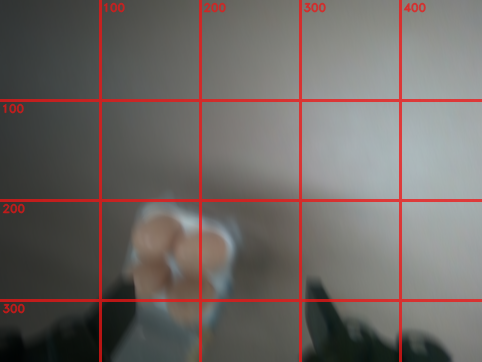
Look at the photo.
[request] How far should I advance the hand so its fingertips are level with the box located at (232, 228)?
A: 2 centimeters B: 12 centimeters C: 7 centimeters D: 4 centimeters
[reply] B
